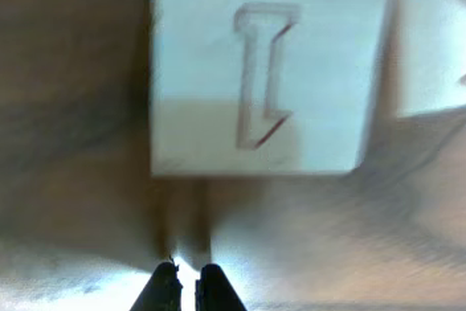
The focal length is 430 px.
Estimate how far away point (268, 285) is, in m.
0.11
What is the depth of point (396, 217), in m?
0.10
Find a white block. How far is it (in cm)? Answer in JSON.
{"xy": [269, 20], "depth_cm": 5.4}
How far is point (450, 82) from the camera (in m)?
0.06
